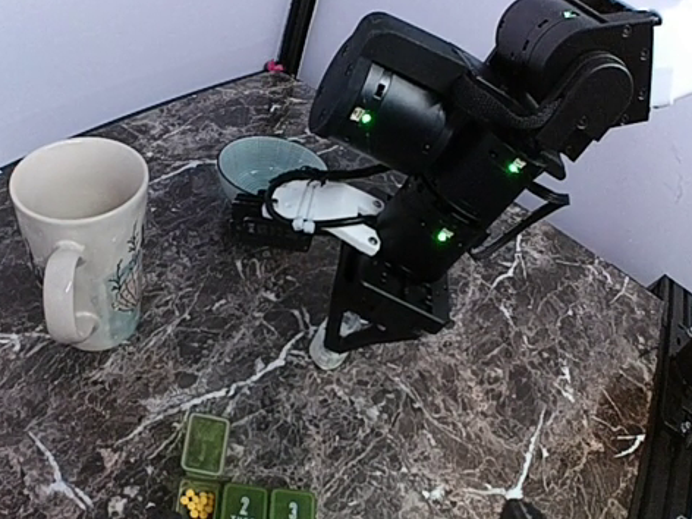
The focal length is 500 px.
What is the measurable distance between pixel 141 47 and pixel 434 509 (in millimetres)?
616

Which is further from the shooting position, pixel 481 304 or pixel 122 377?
pixel 481 304

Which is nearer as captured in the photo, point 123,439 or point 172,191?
point 123,439

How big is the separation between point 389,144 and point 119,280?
0.197m

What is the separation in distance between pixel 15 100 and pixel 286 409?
44.6 cm

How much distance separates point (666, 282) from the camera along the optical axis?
0.653 m

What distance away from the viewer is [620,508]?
0.360 meters

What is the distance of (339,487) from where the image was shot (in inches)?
12.88

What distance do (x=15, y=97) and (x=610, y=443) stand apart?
0.715 metres

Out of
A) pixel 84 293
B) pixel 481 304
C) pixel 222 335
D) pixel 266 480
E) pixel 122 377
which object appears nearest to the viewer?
pixel 84 293

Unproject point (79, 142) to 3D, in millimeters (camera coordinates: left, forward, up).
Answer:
(184, 310, 81)

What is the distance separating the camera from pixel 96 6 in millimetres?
482

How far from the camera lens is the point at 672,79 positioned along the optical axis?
0.703 ft

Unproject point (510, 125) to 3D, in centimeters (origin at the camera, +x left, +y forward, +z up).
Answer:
(-7.7, 22.2, 6.3)

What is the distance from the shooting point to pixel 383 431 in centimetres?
37.0

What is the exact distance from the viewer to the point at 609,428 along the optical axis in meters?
0.423

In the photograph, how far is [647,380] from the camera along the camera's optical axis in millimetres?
488

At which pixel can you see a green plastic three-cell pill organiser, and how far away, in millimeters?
[260, 512], 276 millimeters

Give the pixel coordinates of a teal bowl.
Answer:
(266, 162)
